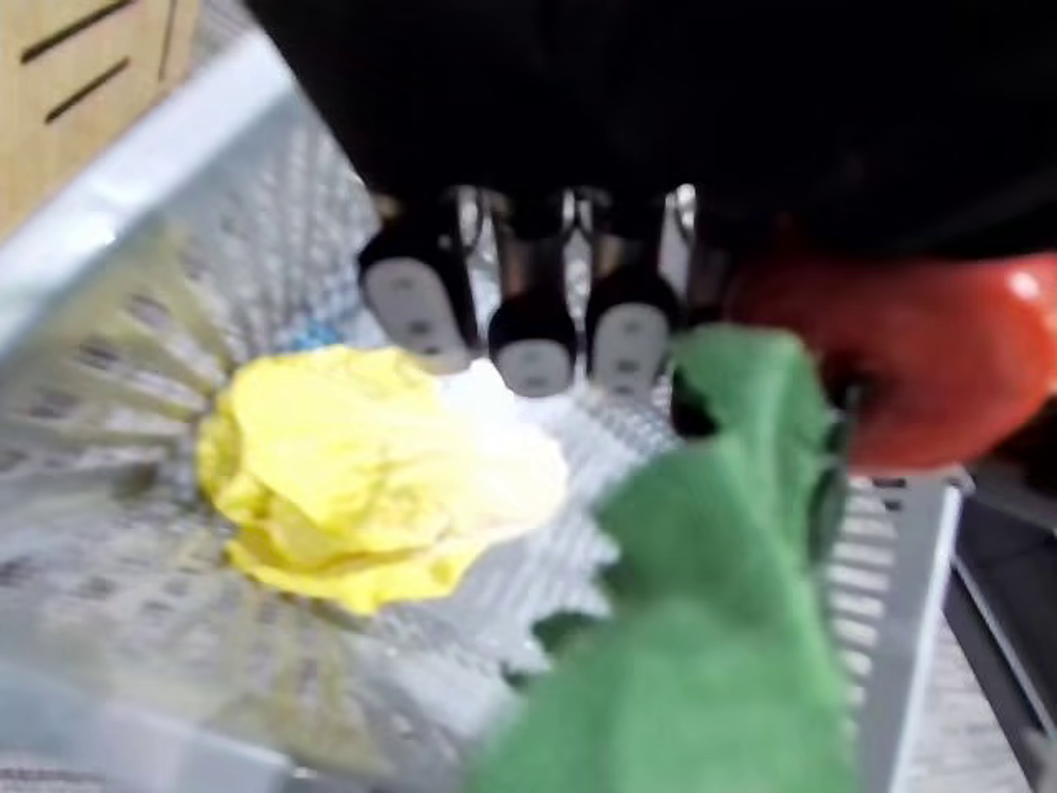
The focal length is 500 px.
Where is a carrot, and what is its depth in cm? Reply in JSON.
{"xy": [933, 356], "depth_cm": 7.4}
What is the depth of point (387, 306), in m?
0.091
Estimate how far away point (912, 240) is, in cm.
6.8
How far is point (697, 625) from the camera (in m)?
0.061
